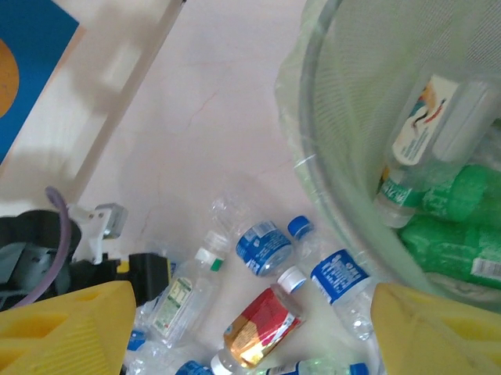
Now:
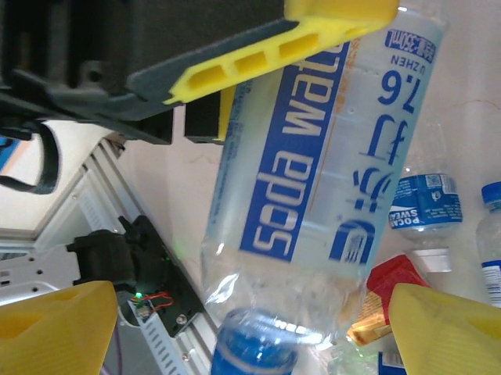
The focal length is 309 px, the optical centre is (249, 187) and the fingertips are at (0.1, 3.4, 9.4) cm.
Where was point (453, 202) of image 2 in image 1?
[270, 238]
